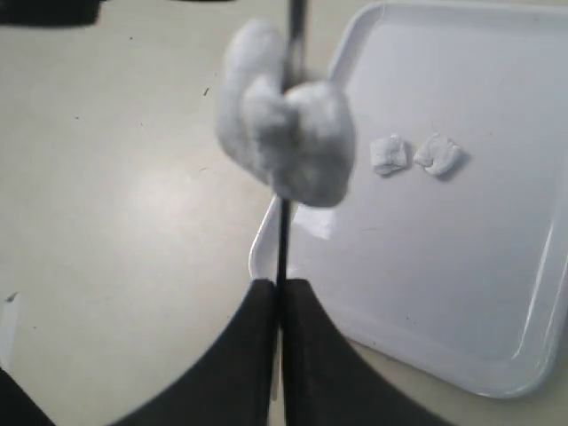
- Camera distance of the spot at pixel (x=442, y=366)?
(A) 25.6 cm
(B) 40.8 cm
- (A) 25.6 cm
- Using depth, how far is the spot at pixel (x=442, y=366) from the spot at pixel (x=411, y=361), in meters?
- 0.017 m
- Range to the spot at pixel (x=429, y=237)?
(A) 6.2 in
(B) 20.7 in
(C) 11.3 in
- (C) 11.3 in
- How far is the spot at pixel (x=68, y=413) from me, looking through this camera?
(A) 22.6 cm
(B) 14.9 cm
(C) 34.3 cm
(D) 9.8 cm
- (C) 34.3 cm
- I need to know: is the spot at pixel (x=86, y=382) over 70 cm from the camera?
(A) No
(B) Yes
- (A) No
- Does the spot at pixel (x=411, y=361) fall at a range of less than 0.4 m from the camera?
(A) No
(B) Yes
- (B) Yes
